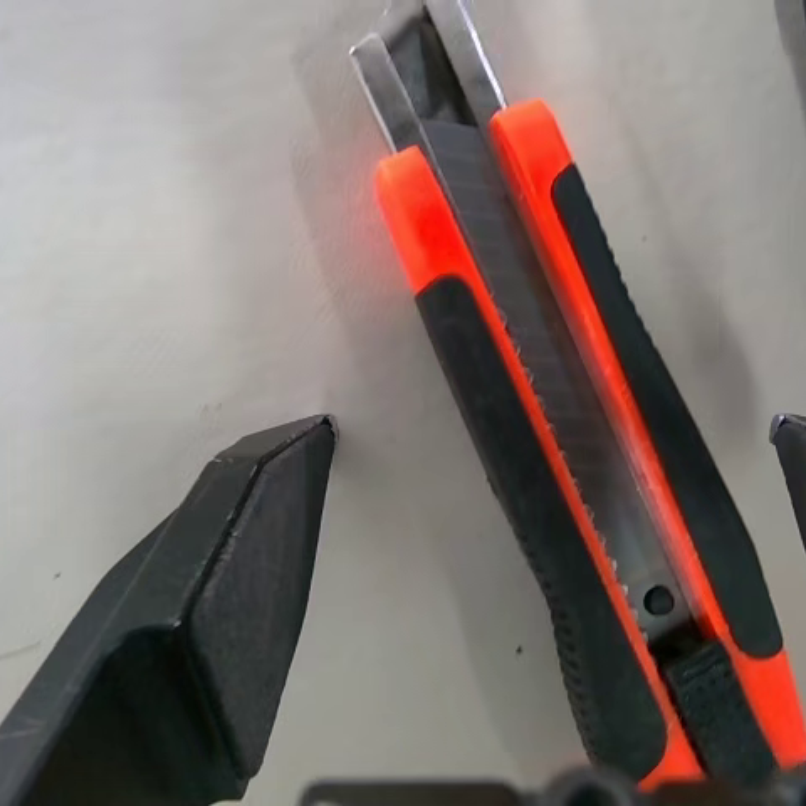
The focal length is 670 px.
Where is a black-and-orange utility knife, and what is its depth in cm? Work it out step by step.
Pixel: (601, 474)
Edges: (472, 435), (662, 362)
Span in pixels = √((662 - 472)² + (435 - 362)²) = 204 px
Physical span ≈ 2.9 cm
Distance from the camera = focal length × physical span / span in pixels = 670 × 2.9 / 204 = 9.5 cm
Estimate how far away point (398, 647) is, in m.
0.104
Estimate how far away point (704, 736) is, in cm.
9.6
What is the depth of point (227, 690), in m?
0.064
